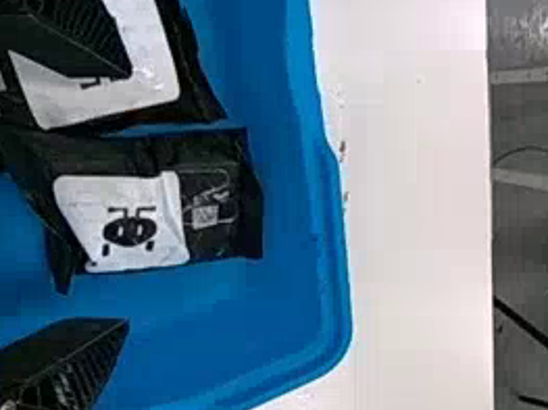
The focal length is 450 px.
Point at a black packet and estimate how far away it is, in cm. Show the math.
Position in the image: (146, 202)
Opposite edges: (34, 209), (261, 209)
Span in the image = 261 - 34 = 227 px
Actual span ≈ 11.0 cm
Depth = focal length * actual span / span in the image = 450 * 11.0 / 227 = 21.8 cm
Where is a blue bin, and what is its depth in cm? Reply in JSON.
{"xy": [240, 321], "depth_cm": 27.5}
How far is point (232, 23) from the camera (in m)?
0.245
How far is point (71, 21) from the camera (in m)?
0.138
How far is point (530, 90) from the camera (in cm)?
149.4
